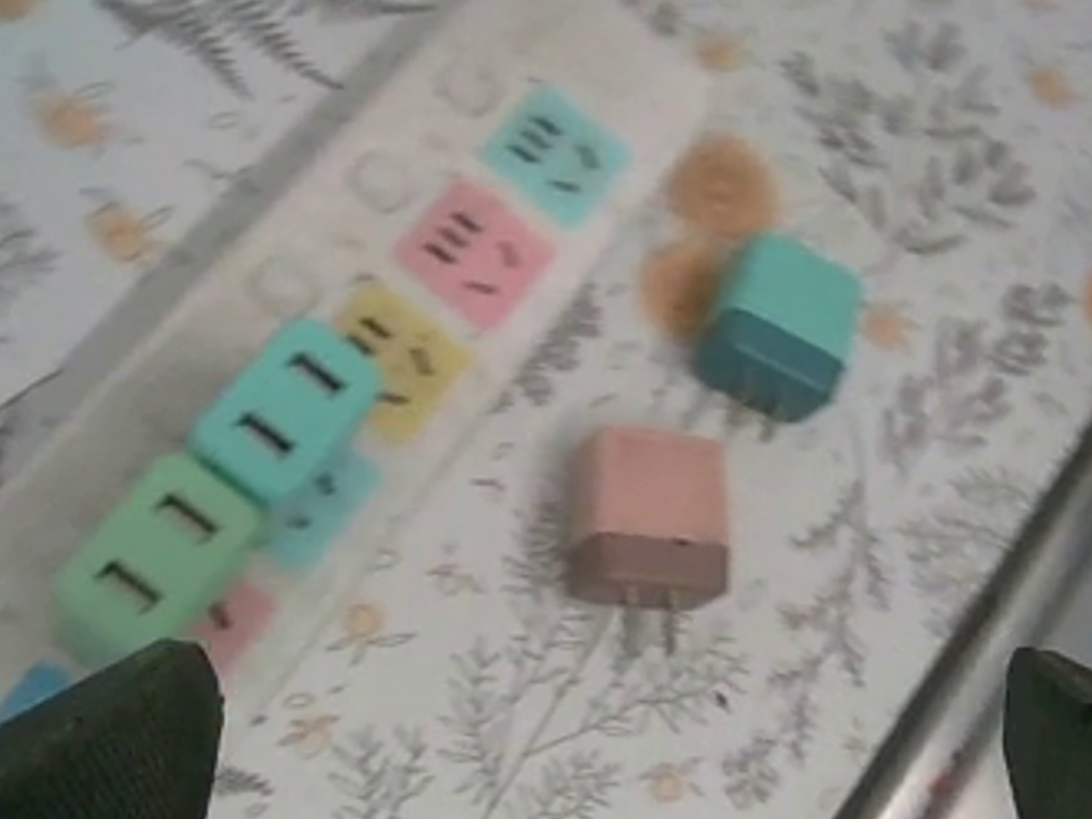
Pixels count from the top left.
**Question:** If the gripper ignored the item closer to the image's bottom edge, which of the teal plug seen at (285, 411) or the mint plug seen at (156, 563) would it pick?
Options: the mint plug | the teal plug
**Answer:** the teal plug

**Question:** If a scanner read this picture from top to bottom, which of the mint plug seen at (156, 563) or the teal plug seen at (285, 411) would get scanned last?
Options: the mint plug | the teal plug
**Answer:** the mint plug

